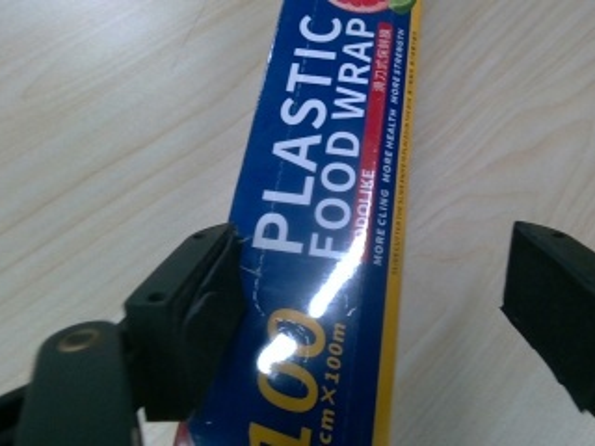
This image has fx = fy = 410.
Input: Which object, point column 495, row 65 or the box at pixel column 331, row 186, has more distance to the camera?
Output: Point column 495, row 65.
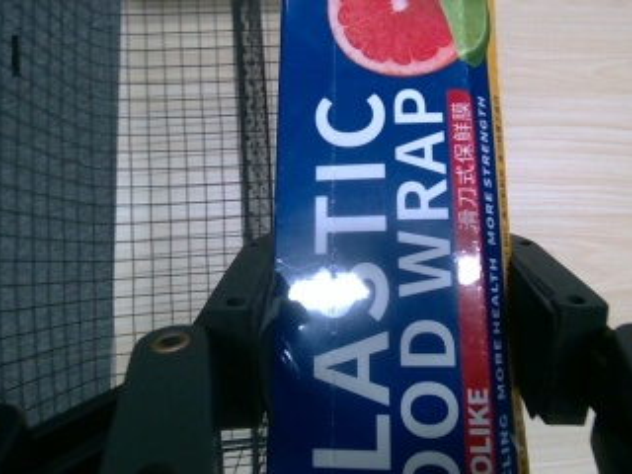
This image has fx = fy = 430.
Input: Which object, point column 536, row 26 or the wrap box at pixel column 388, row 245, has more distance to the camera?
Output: Point column 536, row 26.
